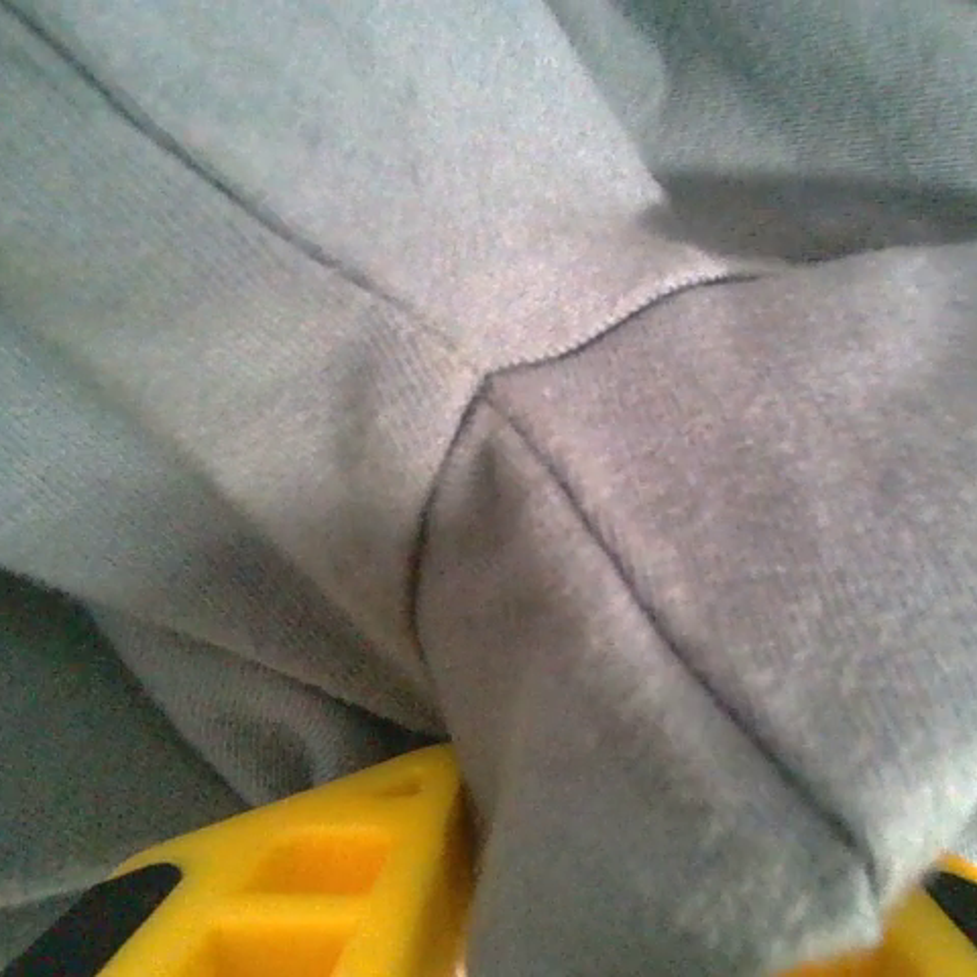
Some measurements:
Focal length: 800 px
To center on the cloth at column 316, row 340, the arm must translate left.
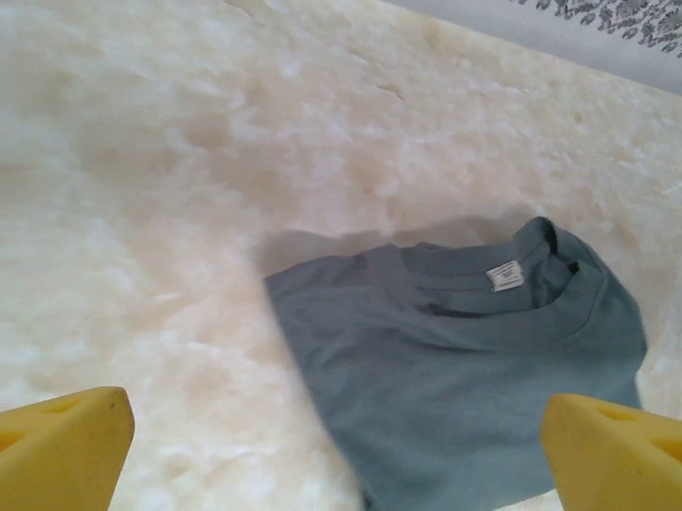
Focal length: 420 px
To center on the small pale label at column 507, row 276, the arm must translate right.
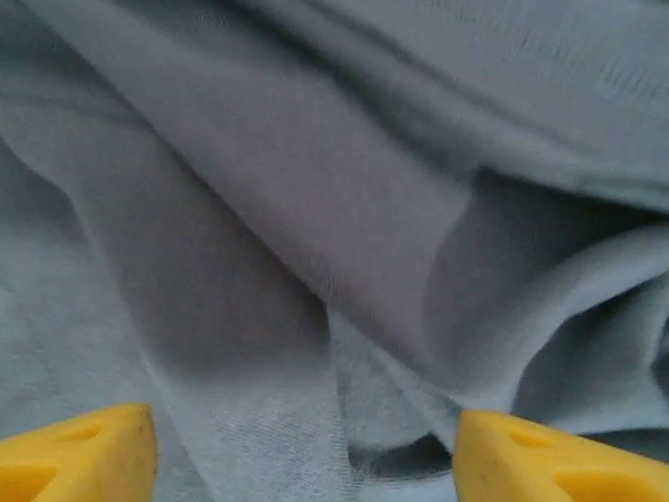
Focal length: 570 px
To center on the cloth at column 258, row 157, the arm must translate left.
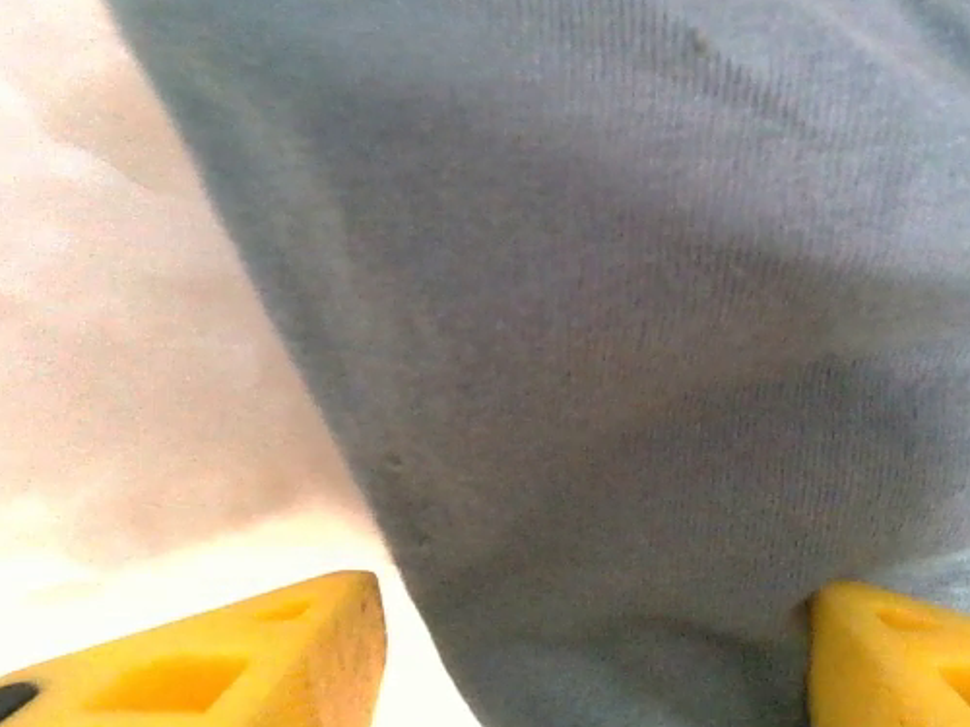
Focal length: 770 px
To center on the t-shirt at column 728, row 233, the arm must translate right.
